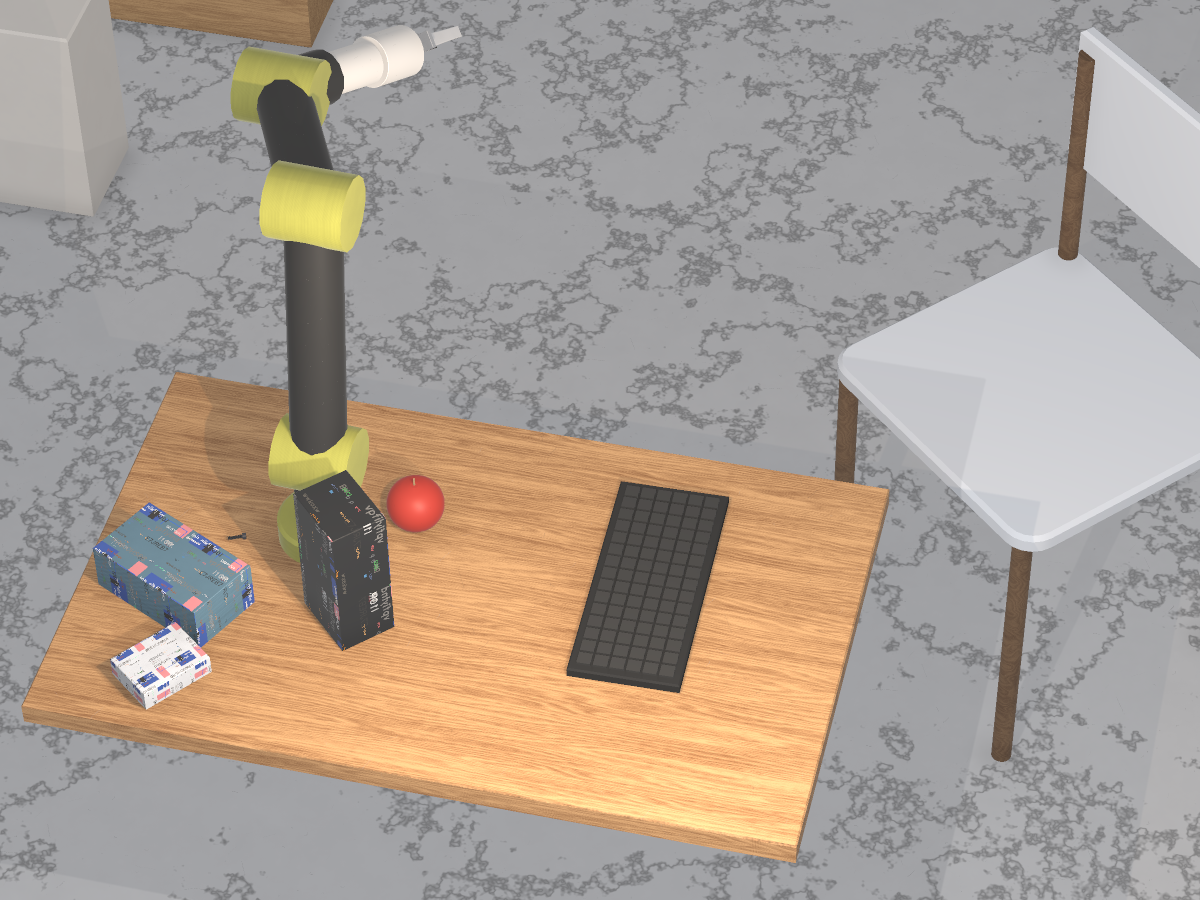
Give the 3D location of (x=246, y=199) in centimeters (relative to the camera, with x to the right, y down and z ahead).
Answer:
(-57.3, -40.6, 593.4)

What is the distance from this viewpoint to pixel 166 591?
13.591 ft

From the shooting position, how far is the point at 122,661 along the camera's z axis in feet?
13.510

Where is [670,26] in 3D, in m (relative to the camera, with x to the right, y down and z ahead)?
(0.120, -0.721, 6.230)

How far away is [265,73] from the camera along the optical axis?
4.136 meters

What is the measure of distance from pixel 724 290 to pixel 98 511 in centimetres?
105.3

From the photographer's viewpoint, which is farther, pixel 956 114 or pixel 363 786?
pixel 956 114

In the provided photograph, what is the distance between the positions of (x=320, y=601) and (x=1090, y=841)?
1.343 metres

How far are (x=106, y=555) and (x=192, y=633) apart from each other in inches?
5.43

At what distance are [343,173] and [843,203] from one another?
2.058 m

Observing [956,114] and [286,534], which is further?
[956,114]

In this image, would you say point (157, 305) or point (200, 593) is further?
point (157, 305)

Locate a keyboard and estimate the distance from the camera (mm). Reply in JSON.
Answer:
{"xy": [648, 587], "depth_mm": 4199}

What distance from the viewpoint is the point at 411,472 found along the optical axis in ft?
14.293

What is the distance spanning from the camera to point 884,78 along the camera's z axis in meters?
6.127

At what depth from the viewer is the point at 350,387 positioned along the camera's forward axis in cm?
562.7

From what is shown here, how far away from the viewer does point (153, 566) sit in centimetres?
417.0

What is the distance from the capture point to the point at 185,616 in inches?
162.92
